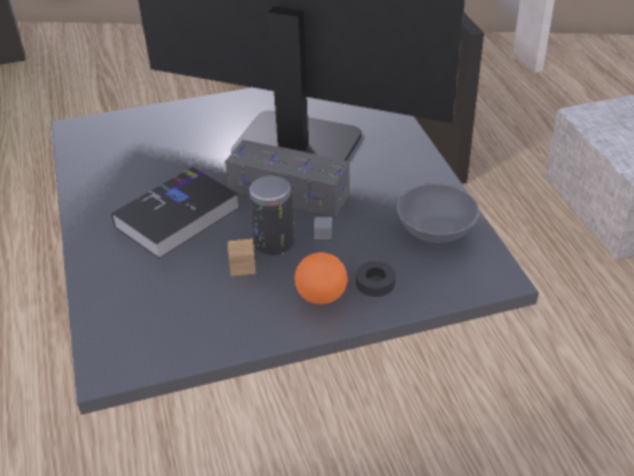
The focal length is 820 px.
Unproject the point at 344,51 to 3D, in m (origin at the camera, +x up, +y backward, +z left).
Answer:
(0.321, -1.420, -0.047)

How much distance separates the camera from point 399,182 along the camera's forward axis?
1489 millimetres

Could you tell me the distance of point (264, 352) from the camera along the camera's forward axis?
118.9 cm

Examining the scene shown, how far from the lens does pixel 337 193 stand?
139.7 cm

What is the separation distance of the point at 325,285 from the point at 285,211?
151mm

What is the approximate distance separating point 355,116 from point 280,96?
217 mm

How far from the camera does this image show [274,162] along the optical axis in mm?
1423

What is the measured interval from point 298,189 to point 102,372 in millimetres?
453

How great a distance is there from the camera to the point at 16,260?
105.58 inches

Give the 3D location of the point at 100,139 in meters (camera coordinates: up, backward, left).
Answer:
(0.192, -1.622, 0.422)

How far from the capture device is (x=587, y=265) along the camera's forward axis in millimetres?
2582

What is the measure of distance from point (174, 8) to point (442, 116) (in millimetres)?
519

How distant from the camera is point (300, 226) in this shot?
1.402 m

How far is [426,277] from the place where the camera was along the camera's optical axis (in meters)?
1.298

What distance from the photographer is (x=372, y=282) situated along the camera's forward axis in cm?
126.5

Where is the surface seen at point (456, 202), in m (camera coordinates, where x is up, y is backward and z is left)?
(0.060, -1.401, -0.238)
